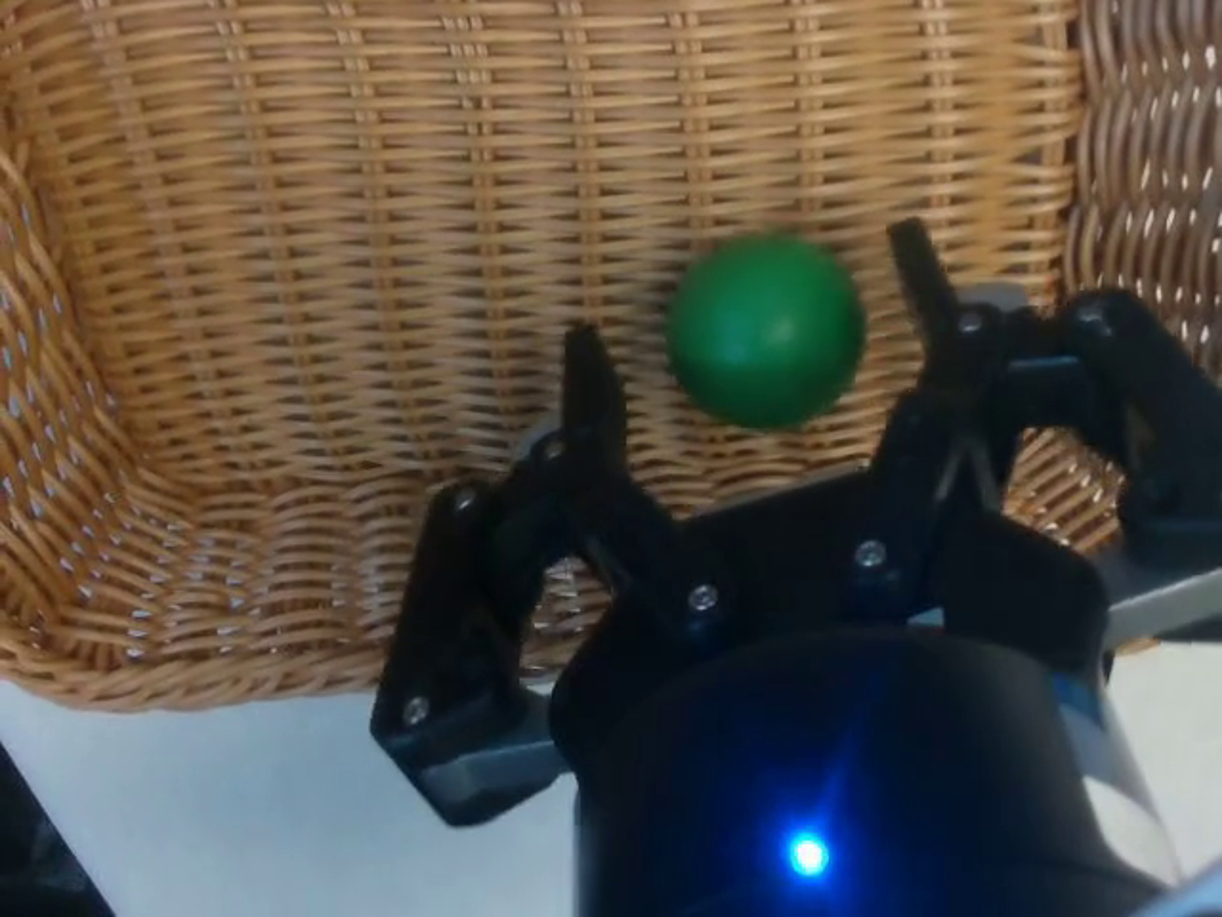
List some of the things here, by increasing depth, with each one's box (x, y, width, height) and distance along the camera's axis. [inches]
1. green ball: [666, 235, 199, 195]; 9.4 in
2. brown wicker basket: [0, 0, 1222, 709]; 11.0 in

